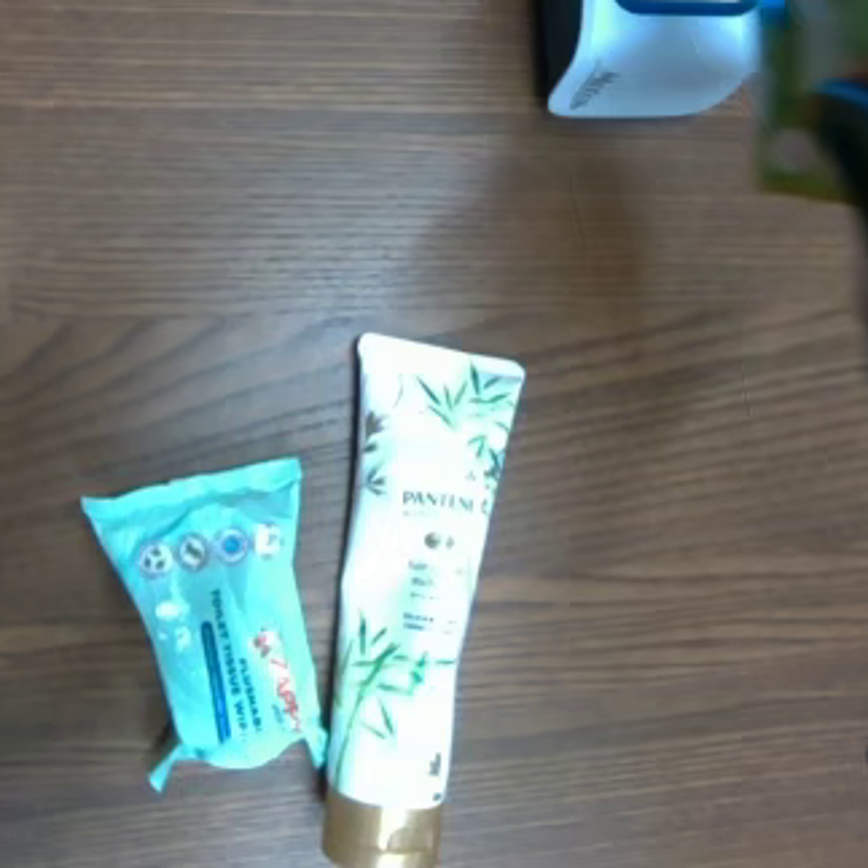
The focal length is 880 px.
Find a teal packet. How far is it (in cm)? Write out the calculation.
Pixel: (197, 533)
Endpoints: (190, 480), (230, 768)
Size in pixels = sqrt((230 - 190)^2 + (768 - 480)^2) = 291 px
Actual size ≈ 11.5 cm
Distance from the camera = focal length * actual size / size in pixels = 880 * 11.5 / 291 = 34.8 cm
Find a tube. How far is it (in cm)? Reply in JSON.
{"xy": [436, 393], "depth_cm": 37.2}
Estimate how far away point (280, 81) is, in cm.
38.5
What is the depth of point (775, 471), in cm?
42.9
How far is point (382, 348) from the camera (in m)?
0.378
